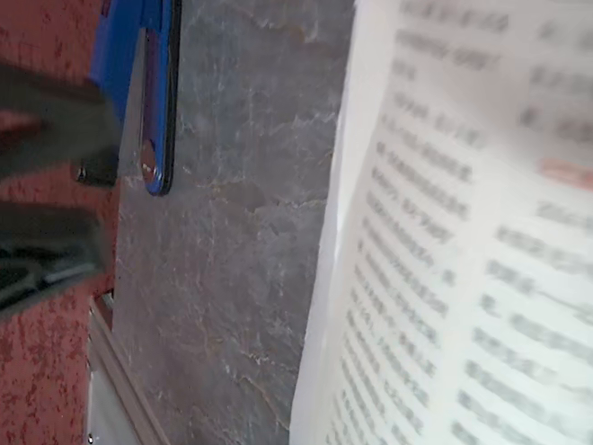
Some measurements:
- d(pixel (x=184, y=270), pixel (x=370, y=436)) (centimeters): 24
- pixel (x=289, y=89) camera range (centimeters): 29
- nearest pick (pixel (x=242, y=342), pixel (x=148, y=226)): pixel (x=242, y=342)
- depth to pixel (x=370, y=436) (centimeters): 21
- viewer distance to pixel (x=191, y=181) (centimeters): 40
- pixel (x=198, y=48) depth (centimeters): 37
